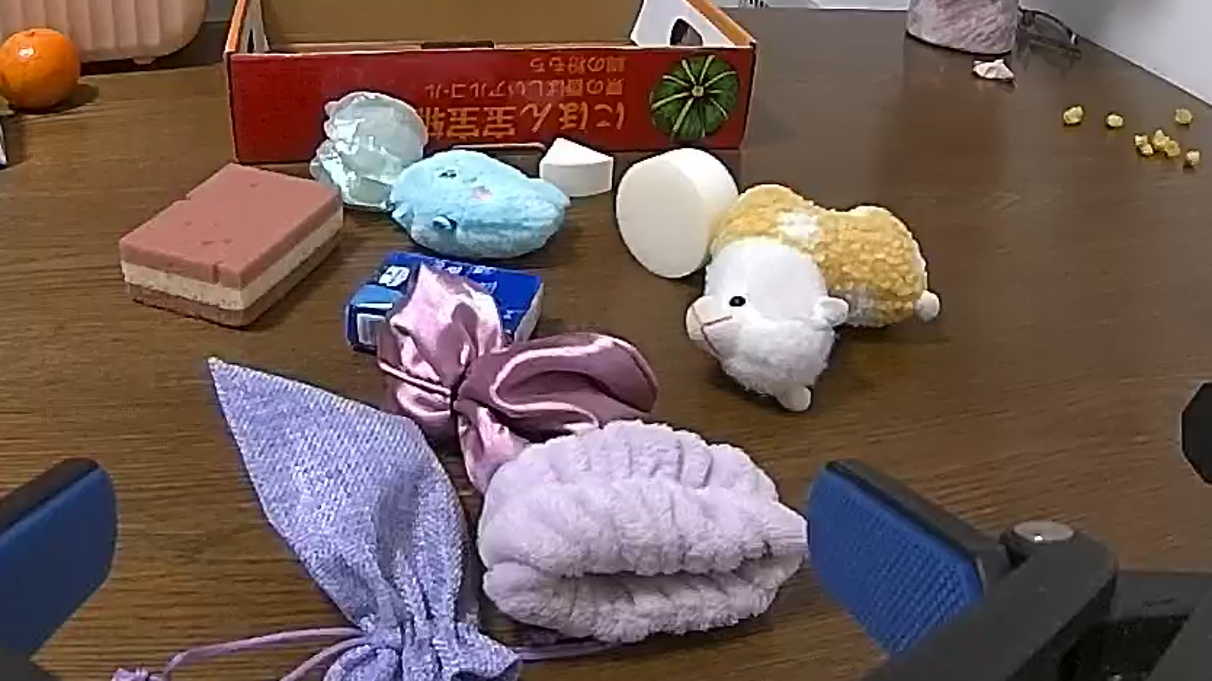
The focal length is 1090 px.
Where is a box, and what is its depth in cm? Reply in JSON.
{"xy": [619, 60], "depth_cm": 65.9}
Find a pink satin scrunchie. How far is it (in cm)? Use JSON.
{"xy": [474, 386], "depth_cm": 38.5}
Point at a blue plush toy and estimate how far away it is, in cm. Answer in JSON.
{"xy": [467, 204], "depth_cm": 53.9}
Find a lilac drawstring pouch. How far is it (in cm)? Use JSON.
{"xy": [353, 485], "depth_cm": 32.2}
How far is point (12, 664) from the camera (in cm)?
7.2
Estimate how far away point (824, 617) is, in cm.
33.1
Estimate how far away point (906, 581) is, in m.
0.11
